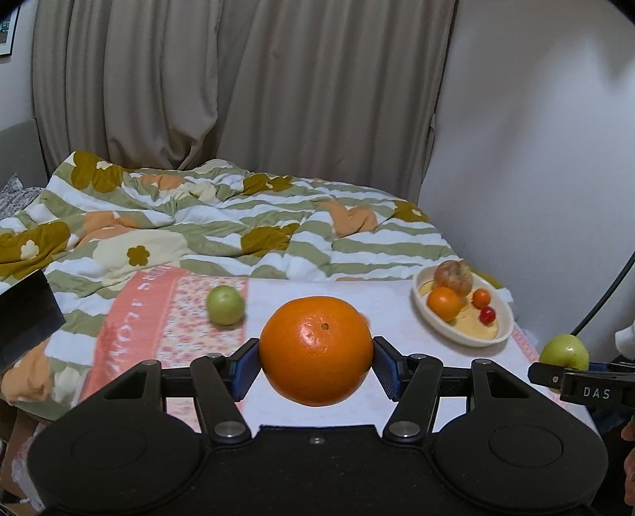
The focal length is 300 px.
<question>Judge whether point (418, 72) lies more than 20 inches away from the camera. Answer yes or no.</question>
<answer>yes</answer>
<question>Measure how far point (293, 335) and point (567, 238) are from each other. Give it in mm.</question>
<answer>My estimate is 979 millimeters.</answer>
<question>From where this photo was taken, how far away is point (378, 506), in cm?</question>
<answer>The camera is 4.0 centimeters from point (378, 506).</answer>
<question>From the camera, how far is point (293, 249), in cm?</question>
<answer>About 79.5 centimeters.</answer>
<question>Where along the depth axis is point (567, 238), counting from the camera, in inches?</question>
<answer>About 26.7 inches from the camera.</answer>
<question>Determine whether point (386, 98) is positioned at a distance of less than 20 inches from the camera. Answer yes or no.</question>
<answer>no</answer>
